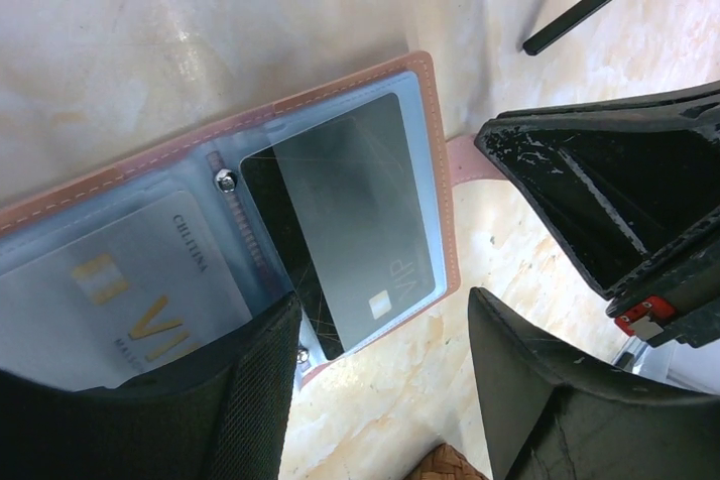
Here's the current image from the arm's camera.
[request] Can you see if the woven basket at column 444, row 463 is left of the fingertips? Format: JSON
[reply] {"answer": false}
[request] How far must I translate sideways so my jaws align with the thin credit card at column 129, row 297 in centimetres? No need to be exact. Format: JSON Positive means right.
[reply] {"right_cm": -6}
